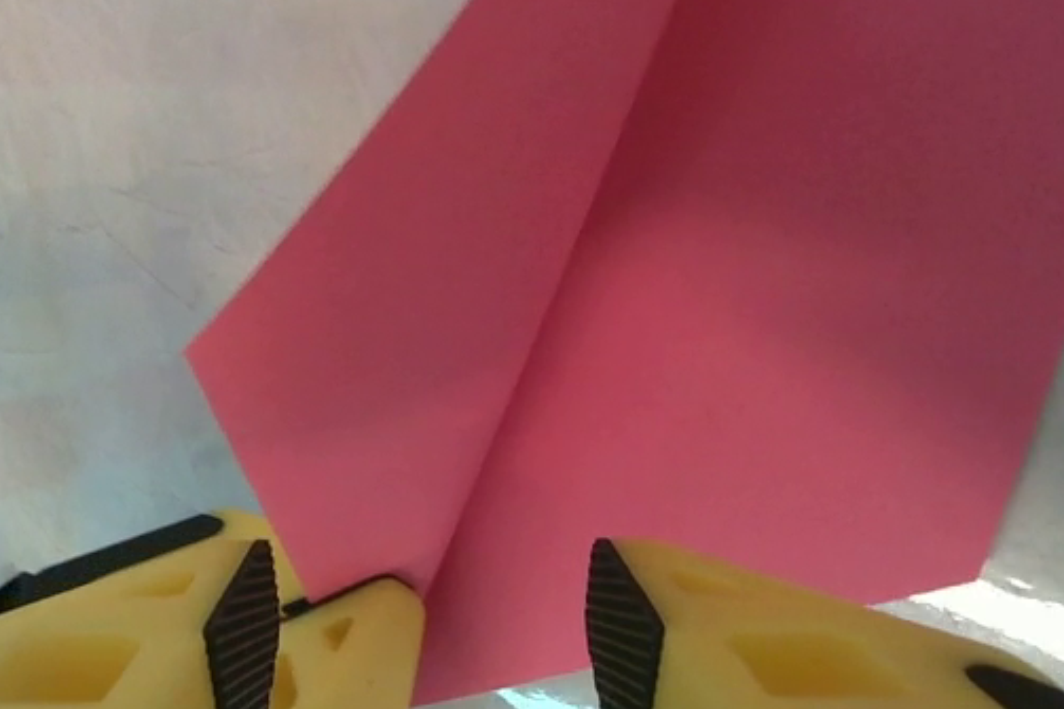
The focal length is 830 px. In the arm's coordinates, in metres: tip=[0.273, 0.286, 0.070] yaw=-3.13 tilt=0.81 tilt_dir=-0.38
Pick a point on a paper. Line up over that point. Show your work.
Paper: pixel (792, 358)
Spot straight below the gripper: (681, 437)
Gap right in the picture ~ 0.016 m
Gap up in the picture ~ 0.017 m
Picture right, in the arm's axes = (cos(yaw), sin(yaw)) = (cos(-3.13), sin(-3.13)) = (-1.000, -0.012)
Picture up, in the arm's axes = (-sin(yaw), cos(yaw)) = (0.012, -1.000)
Move = gap right * picture right + gap up * picture up = 0.016 * (-1.000, -0.012) + 0.017 * (0.012, -1.000) = (-0.016, -0.017) m
Goal = tip + move = (0.273, 0.286) + (-0.016, -0.017) = (0.257, 0.269) m
Length of the move = sqrt((-0.016)**2 + (-0.017)**2) = 0.023 m
Lined up before the move (within 0.02 m)? 0.023 >= 0.02, so no
